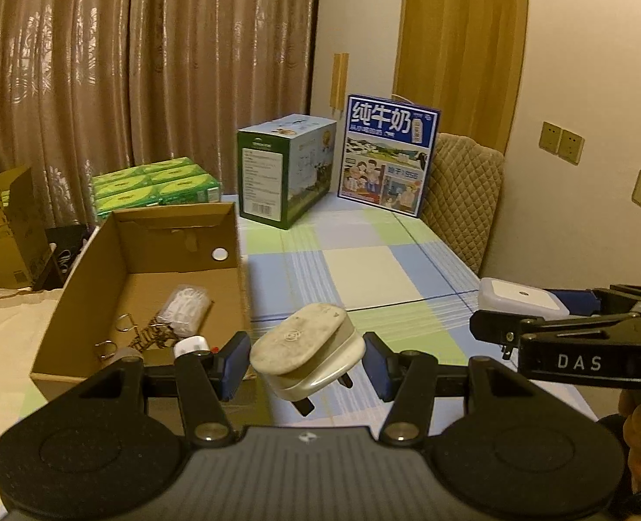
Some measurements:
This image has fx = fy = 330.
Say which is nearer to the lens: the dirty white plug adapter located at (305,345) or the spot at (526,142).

dirty white plug adapter located at (305,345)

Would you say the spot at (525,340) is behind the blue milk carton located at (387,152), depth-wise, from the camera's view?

no

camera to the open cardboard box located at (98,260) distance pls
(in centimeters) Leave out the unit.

38.0

